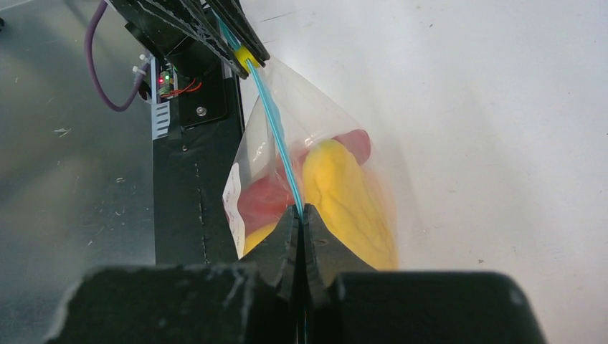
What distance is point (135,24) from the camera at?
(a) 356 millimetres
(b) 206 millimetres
a
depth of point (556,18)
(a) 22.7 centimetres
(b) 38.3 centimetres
b
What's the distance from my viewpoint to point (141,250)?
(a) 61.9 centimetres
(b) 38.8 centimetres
b
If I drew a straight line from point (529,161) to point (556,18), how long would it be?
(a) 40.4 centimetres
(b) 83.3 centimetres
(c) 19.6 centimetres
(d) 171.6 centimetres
c
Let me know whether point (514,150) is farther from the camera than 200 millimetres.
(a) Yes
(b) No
a
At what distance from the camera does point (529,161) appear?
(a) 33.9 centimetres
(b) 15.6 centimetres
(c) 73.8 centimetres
a
